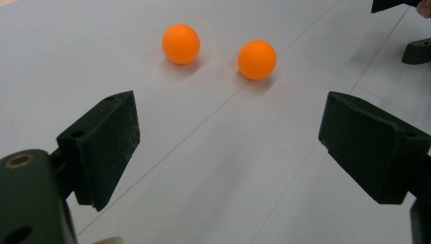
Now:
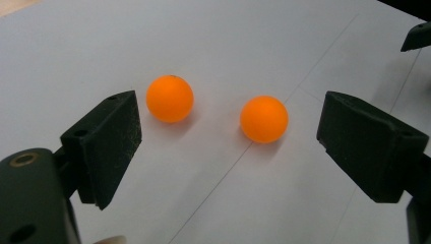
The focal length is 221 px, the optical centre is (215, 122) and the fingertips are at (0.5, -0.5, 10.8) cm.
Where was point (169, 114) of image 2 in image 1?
[180, 57]
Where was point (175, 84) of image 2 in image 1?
[185, 31]
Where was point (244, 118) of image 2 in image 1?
[241, 59]
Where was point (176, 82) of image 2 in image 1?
[186, 29]
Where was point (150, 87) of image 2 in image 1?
[166, 33]
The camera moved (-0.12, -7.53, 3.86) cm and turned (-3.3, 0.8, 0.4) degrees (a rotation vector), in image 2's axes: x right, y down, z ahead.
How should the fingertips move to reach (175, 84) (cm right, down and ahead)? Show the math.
Same point in image 1: (185, 31)
Lens distortion: small
Without the rotation = (185, 31) rotated by (3.3, -0.8, -0.4) degrees = (180, 16)
Parallax in y = 16 - 84 = -68 px
Pixels from centre = 16 - 122 = -106 px
Depth = (focal length × move down - pixels from centre × move ahead) / parallax = (221 × (-7.53) - (-106) × 3.86) / (-68) = (-1664.13 - (-409.16)) / (-68) = -1254.97 / (-68) = 18.5 cm
Right of the camera = (x - centre x) × depth / focal length = (175 - 215) × 18.5 / 221 = -3.3 cm
Down from the camera = (y - centre y) × depth / focal length = (84 - 122) × 18.5 / 221 = -3.2 cm
Offset = (right, down, depth) - fingertips = (-3.3, -3.2, 18.5) - (0.5, -0.5, 10.8) = (-3.8, -2.7, 7.7) cm
Between the fingers? no
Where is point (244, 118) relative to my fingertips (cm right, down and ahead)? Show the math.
Same point in image 1: (241, 59)
Lens distortion: small
Without the rotation = (241, 59) rotated by (3.3, -0.8, -0.4) degrees = (238, 45)
Parallax in y = 45 - 118 = -73 px
Pixels from centre = 45 - 122 = -77 px
Depth = (focal length × move down - pixels from centre × move ahead) / parallax = (221 × (-7.53) - (-77) × 3.86) / (-73) = (-1664.13 - (-297.22)) / (-73) = -1366.91 / (-73) = 18.7 cm
Right of the camera = (x - centre x) × depth / focal length = (244 - 215) × 18.7 / 221 = 2.5 cm
Down from the camera = (y - centre y) × depth / focal length = (118 - 122) × 18.7 / 221 = -0.3 cm
Offset = (right, down, depth) - fingertips = (2.5, -0.3, 18.7) - (0.5, -0.5, 10.8) = (2.0, 0.2, 7.9) cm
Between the fingers? no
